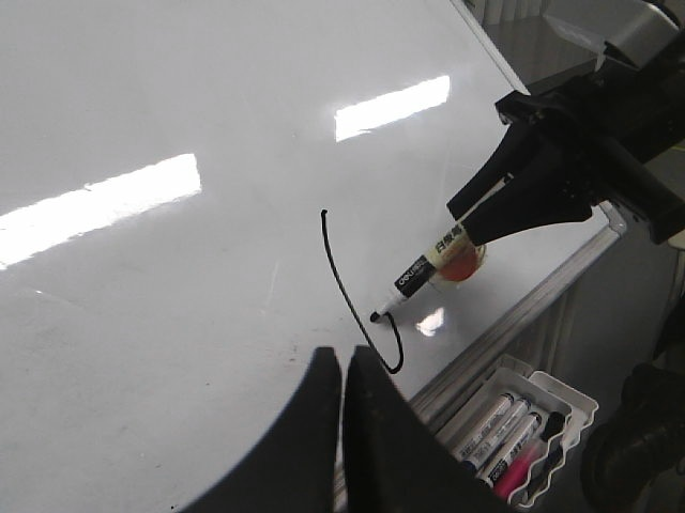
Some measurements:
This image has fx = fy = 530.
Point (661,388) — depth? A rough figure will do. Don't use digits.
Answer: Eighty-five centimetres.
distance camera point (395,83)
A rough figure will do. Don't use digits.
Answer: Forty-eight centimetres.
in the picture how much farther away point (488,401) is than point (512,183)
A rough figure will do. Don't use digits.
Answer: Twenty-three centimetres.
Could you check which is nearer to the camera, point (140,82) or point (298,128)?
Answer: Point (140,82).
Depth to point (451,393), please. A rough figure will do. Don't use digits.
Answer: Thirty-six centimetres.
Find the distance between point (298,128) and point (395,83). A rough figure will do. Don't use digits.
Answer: Thirteen centimetres.
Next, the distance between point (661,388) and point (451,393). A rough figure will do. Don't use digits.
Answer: Sixty-seven centimetres.
